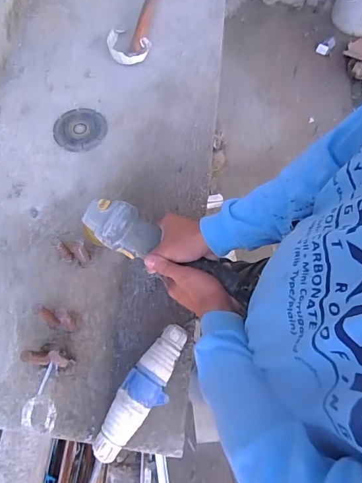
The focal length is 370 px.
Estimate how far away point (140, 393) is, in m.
0.52
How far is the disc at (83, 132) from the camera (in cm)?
75.4
